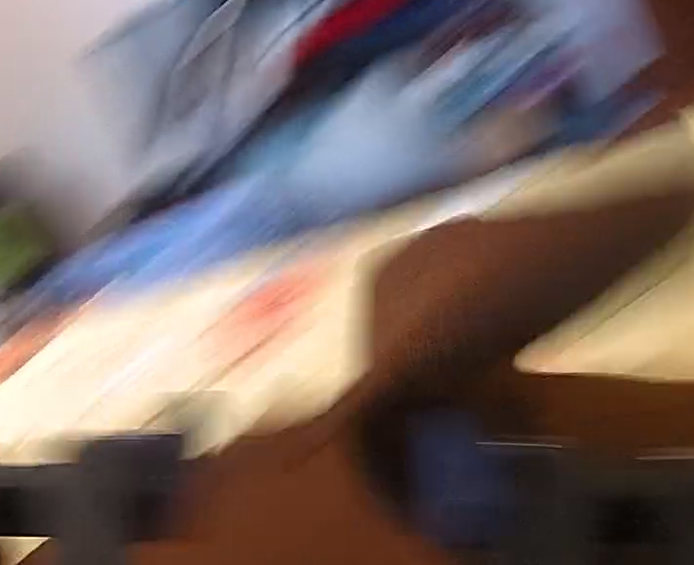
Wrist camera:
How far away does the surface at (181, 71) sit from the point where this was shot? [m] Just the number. 1.9
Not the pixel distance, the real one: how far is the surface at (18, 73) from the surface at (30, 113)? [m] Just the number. 0.2
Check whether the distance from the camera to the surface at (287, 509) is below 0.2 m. No.
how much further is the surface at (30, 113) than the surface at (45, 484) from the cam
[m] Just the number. 2.6
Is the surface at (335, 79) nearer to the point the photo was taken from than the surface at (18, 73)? Yes.
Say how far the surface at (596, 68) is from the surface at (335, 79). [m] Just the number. 0.9
